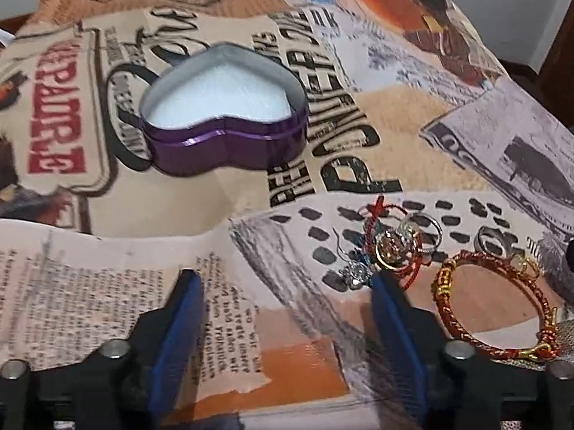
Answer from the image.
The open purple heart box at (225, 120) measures 10.1 centimetres across.
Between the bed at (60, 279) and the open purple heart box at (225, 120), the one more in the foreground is the bed.
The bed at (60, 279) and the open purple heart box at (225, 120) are 11.9 centimetres apart.
